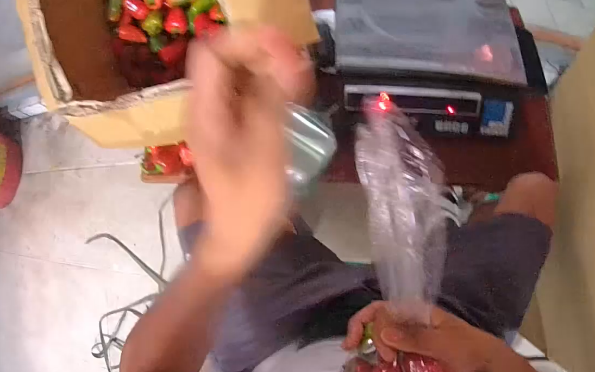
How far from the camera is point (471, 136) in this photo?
0.559 metres

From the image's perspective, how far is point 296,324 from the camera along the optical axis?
0.464 metres

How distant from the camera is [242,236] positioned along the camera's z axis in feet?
0.665

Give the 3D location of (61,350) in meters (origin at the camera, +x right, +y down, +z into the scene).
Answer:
(-1.052, 0.725, 1.082)

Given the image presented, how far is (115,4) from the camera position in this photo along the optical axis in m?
0.551

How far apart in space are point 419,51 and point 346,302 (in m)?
0.414

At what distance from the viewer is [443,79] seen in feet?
1.651

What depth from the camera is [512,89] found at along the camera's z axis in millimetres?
484

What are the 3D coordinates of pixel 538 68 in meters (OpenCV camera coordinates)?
(0.526, -0.259, 0.559)

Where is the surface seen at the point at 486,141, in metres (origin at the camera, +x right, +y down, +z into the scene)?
(0.360, -0.086, 0.560)

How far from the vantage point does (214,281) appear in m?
0.225

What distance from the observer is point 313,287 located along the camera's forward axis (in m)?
0.471

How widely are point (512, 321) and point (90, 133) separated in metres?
0.688

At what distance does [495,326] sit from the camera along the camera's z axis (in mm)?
392

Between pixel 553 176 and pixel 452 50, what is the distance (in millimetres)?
345
